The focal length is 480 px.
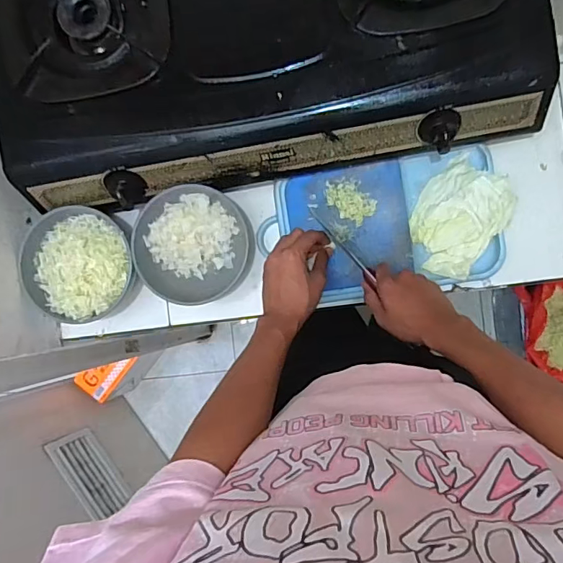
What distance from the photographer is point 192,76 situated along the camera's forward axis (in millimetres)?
620

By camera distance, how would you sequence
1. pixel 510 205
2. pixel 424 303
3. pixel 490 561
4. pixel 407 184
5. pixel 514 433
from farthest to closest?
pixel 407 184, pixel 510 205, pixel 424 303, pixel 514 433, pixel 490 561

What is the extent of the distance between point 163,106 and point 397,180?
1.065 feet

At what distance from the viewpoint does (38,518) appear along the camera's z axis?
1063 mm

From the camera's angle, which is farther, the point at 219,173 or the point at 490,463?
the point at 219,173

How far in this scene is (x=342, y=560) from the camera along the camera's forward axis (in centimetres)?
25.9

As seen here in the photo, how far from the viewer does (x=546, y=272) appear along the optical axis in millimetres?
652

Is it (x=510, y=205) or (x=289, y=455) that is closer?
(x=289, y=455)

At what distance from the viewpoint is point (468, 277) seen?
2.144ft

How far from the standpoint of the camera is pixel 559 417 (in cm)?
39.2

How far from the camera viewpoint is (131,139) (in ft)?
2.11

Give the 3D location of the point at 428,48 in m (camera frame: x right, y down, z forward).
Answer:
(0.180, -0.281, 0.579)

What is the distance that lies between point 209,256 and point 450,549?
1.742ft

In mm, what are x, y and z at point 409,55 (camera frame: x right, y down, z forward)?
(157, -273, 582)

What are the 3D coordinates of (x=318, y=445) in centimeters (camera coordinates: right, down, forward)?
(3.1, 13.2, 38.0)

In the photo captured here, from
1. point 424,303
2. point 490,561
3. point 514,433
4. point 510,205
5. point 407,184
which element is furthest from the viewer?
point 407,184

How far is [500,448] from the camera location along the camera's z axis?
358 mm

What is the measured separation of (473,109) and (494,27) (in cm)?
9.3

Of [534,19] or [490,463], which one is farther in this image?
[534,19]

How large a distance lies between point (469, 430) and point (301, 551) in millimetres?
184

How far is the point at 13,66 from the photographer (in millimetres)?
647

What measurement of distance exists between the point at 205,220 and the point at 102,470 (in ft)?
3.03

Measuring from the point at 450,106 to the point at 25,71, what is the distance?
1.758 ft
